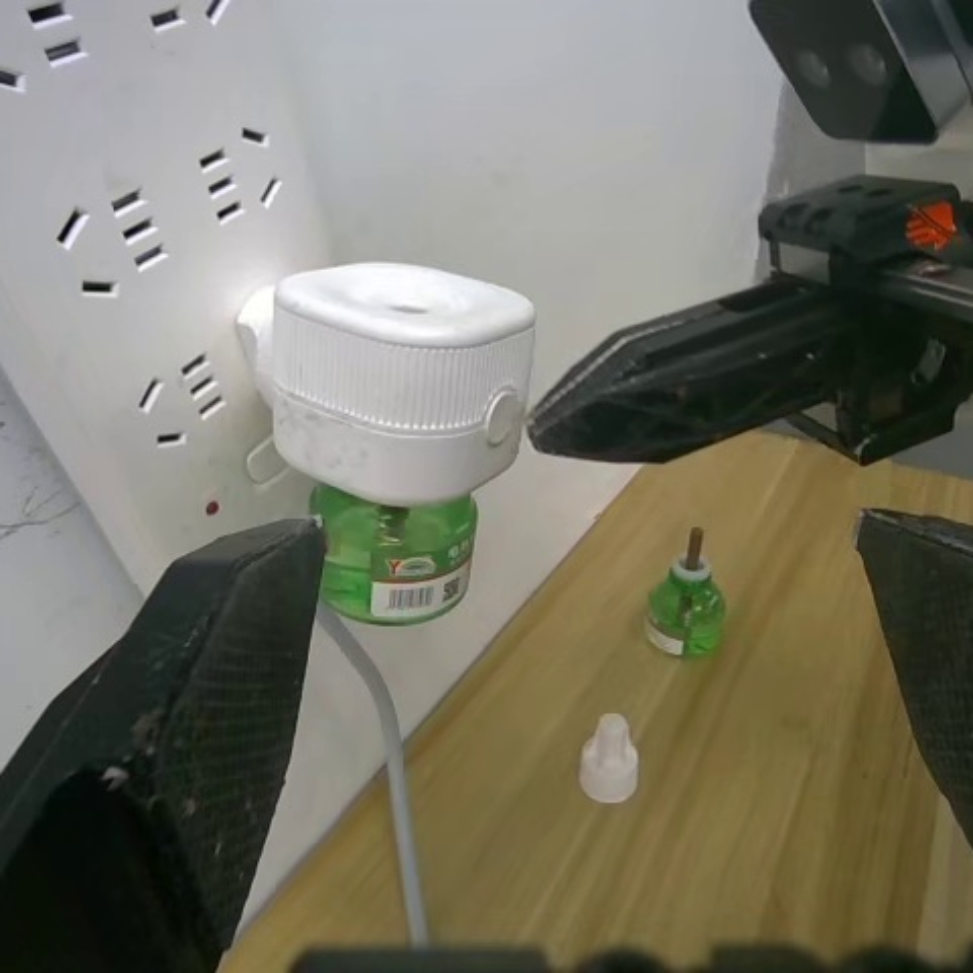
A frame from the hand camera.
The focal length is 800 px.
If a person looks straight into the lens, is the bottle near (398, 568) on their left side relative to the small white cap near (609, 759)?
no
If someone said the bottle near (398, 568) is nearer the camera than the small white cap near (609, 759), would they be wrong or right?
right
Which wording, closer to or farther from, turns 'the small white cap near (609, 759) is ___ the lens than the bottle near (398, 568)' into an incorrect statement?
closer to
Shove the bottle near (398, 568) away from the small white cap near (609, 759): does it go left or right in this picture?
left
